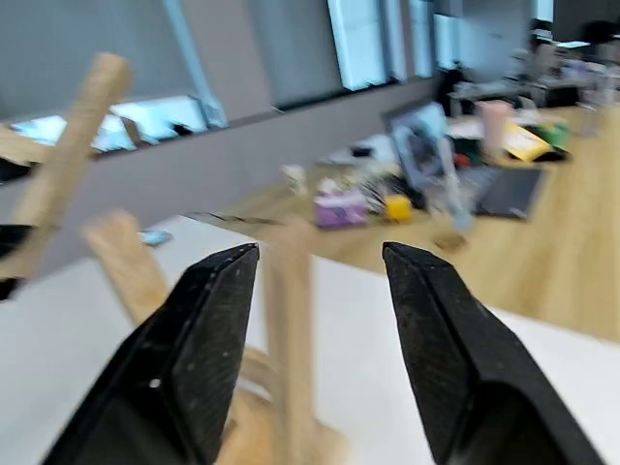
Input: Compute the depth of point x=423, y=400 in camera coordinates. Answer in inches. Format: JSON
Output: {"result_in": 2.7}
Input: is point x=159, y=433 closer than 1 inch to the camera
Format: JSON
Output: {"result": false}
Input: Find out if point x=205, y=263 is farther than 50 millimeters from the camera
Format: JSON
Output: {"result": true}
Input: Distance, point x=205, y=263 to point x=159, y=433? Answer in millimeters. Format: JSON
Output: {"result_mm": 37}
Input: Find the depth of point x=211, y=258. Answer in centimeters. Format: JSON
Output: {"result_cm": 8.2}
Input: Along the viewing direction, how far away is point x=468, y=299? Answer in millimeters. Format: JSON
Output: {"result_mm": 64}
